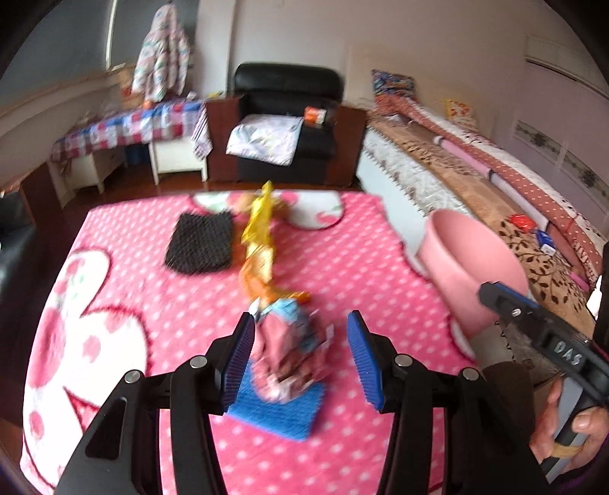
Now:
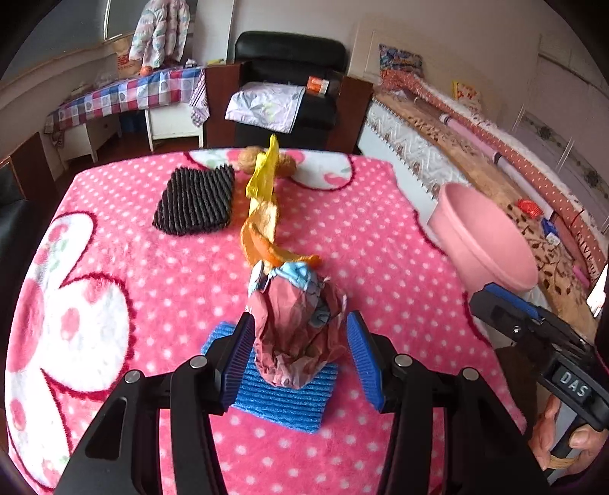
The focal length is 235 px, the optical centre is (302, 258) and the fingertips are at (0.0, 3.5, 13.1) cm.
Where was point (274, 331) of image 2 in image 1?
[268, 356]
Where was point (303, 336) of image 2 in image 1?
[293, 359]
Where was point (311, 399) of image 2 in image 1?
[300, 414]
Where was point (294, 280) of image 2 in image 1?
[285, 314]
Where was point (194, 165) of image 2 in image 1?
[198, 209]
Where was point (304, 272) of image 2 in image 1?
[295, 307]
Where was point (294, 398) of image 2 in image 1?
[286, 412]
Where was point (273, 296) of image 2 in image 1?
[267, 328]
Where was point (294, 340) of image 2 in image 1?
[285, 363]
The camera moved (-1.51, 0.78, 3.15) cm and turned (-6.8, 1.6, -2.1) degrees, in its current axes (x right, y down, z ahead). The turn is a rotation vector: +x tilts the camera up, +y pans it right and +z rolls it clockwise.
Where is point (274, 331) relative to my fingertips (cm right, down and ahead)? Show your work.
Match in image 1: (268, 356)
Lens distortion: too large to triangulate
Depth by eye ≈ 13.2 cm
Right of the camera ≈ -1.7 cm
Down from the camera ≈ 4.2 cm
Offset = (right, down, depth) - fingertips = (-1.7, 4.2, 13.2) - (0.0, 3.5, 13.1) = (-1.7, 0.7, 0.1) cm
Would closing now pinch that exact spot? yes
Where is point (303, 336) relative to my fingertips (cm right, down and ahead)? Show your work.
Match in image 1: (293, 359)
Lens distortion: too large to triangulate
Depth by eye ≈ 13.5 cm
Right of the camera = (x - centre x) × depth / focal length = (303 - 302) × 13.5 / 235 = 0.1 cm
Down from the camera = (y - centre y) × depth / focal length = (336 - 258) × 13.5 / 235 = 4.5 cm
Offset = (right, down, depth) - fingertips = (0.1, 4.5, 13.5) - (0.0, 3.5, 13.1) = (0.1, 1.0, 0.4) cm
Would closing now pinch that exact spot? maybe
